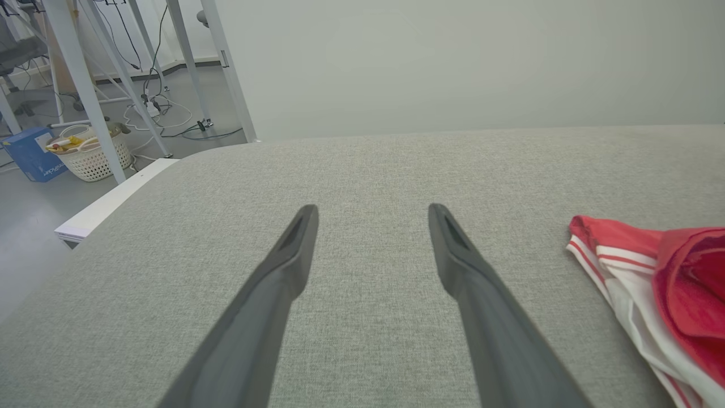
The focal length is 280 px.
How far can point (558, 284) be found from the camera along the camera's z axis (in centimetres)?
19.3

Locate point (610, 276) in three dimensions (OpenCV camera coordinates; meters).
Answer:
(0.175, 0.058, 0.189)

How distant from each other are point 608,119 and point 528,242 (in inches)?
24.16

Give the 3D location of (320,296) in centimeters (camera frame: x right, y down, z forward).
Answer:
(-3.1, 7.6, 20.2)

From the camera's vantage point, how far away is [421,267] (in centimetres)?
21.4

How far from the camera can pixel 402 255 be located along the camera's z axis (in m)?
0.224

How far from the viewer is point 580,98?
591mm

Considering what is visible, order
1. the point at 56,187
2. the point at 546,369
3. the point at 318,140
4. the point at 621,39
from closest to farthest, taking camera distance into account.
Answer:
the point at 546,369 → the point at 318,140 → the point at 621,39 → the point at 56,187

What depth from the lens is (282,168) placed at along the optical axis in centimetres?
35.5

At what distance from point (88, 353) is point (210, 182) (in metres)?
0.210

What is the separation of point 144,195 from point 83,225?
43.5 cm

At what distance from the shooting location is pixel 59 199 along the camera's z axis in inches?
41.23

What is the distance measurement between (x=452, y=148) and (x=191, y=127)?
160.2 cm

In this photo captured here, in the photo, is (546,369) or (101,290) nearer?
(546,369)

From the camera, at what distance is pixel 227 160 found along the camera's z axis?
401 millimetres

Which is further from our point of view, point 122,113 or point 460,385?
point 122,113

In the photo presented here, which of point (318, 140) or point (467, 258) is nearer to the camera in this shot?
point (467, 258)

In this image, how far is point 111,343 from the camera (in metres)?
0.187

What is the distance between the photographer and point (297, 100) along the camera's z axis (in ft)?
2.110

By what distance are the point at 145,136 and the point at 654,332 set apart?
187.3 centimetres

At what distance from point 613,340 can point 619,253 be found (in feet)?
0.194

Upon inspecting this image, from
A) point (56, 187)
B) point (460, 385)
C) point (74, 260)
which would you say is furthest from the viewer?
point (56, 187)

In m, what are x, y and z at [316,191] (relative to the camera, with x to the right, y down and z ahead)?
(-0.051, -0.003, 0.303)
